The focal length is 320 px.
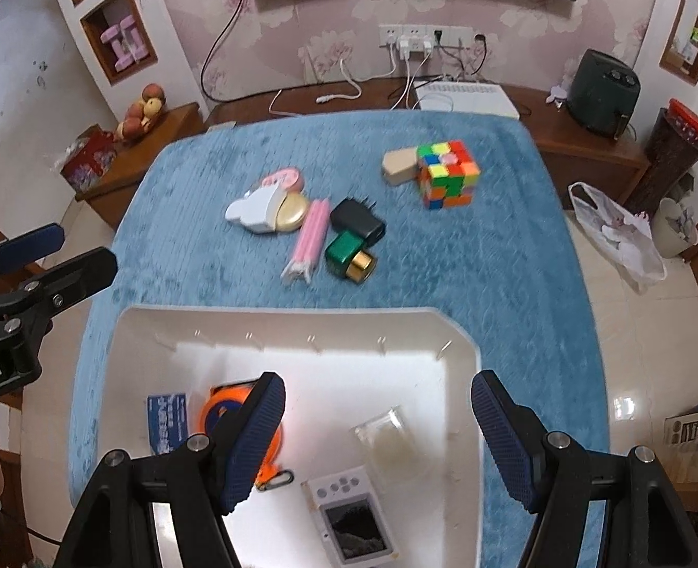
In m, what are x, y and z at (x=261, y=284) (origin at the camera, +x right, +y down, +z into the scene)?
(-0.094, 0.000, 0.338)

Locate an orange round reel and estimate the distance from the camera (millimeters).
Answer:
(213, 405), 249 millimeters

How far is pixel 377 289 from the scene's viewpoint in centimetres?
31.5

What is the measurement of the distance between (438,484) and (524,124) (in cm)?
105.7

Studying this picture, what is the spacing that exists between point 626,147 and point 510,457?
1.333 m

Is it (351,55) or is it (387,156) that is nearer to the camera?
(387,156)

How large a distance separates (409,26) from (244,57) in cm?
62.0

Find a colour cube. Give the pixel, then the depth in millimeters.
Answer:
(448,173), 305 millimeters

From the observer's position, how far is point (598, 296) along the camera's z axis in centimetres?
91.7

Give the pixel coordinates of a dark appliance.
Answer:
(601, 92)

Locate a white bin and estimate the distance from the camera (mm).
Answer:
[283, 321], 238 mm

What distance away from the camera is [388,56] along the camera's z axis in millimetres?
955

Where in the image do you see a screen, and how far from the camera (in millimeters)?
(352, 517), 201 millimeters

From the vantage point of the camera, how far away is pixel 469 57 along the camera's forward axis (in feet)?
2.972

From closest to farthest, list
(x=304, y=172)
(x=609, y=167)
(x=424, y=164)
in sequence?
(x=424, y=164), (x=304, y=172), (x=609, y=167)

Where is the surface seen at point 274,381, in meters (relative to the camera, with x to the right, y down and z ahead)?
(-0.027, 0.034, 0.108)

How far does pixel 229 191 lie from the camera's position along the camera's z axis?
1.360ft

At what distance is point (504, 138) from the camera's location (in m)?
0.394

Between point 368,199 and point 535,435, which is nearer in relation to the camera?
point 535,435

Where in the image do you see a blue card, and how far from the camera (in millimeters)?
(168, 420), 247 millimeters

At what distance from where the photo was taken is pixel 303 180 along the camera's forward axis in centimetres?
39.7

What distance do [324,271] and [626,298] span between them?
1.221m

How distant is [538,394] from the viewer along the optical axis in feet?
0.794
